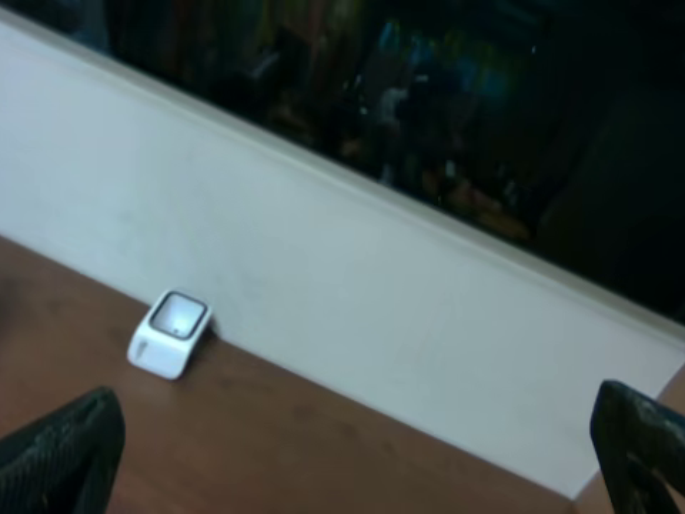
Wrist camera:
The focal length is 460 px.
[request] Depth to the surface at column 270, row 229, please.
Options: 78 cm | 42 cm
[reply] 78 cm
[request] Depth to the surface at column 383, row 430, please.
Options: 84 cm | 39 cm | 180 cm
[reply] 84 cm
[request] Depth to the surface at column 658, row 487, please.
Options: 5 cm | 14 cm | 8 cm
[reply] 8 cm
